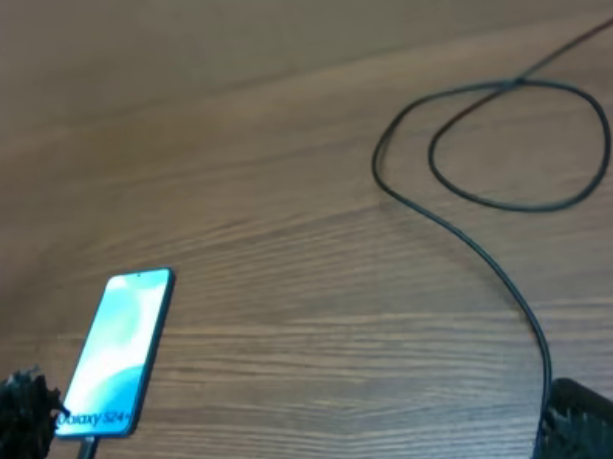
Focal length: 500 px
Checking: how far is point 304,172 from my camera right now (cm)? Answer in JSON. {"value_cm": 53.0}
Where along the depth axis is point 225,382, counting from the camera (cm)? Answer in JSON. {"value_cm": 39.9}
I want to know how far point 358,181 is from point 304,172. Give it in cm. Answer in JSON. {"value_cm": 6.4}
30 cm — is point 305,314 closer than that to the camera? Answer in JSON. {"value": false}
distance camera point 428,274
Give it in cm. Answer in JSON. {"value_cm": 40.8}
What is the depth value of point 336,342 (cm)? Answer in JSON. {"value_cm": 39.3}
